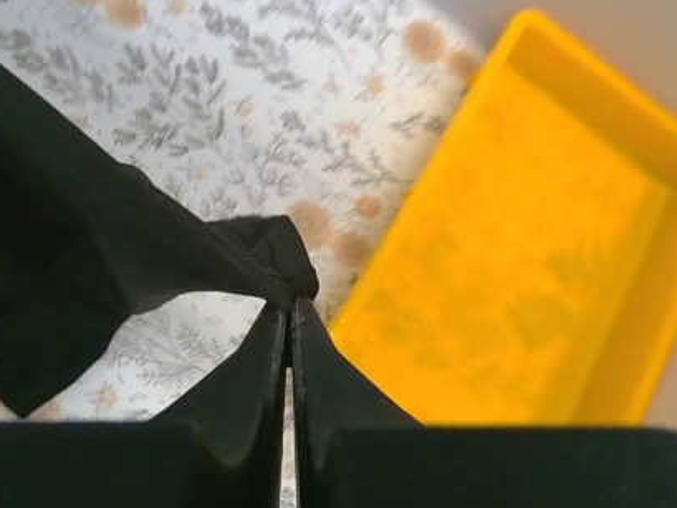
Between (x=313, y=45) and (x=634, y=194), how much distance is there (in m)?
0.331

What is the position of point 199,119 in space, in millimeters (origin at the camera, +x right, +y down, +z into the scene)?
(-110, -106, 506)

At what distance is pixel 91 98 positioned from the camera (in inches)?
18.96

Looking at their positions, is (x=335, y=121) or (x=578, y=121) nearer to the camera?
(x=335, y=121)

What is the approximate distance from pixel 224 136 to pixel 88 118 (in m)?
0.104

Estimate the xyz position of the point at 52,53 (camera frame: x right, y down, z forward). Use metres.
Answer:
(-0.219, -0.153, 0.476)

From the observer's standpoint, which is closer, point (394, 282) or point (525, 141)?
point (394, 282)

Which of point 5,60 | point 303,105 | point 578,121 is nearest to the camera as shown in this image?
point 5,60

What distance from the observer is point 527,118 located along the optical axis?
59.8 cm

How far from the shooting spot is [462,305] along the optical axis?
0.554 metres

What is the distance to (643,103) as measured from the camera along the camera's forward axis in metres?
0.569

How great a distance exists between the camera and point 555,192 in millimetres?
597

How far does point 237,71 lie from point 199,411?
47.3 cm

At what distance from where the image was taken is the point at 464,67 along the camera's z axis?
58.9 centimetres

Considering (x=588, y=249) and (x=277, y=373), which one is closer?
(x=277, y=373)

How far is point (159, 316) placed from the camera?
47.7 cm

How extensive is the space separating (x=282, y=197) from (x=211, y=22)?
156mm

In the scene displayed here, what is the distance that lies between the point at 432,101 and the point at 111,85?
0.892 ft

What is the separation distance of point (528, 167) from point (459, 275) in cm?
12.3

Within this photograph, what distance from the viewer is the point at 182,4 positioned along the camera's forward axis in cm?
51.4

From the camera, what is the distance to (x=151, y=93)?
49.6 centimetres

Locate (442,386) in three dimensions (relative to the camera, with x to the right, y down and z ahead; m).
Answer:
(0.084, 0.107, 0.539)

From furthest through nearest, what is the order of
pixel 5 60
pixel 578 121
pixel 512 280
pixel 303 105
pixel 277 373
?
pixel 578 121 > pixel 512 280 > pixel 303 105 > pixel 5 60 > pixel 277 373
